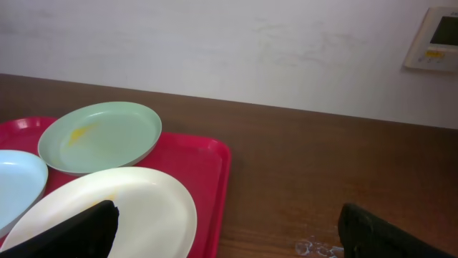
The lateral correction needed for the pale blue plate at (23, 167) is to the left.
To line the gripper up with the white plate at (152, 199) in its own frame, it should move 100 mm left and 141 mm down.
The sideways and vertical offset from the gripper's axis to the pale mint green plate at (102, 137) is 220 mm left and 111 mm down.
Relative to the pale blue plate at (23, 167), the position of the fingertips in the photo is lower.
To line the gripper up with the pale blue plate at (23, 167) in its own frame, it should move 297 mm left and 119 mm down.
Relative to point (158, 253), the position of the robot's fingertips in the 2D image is higher.
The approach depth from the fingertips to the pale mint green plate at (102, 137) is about 288 mm.
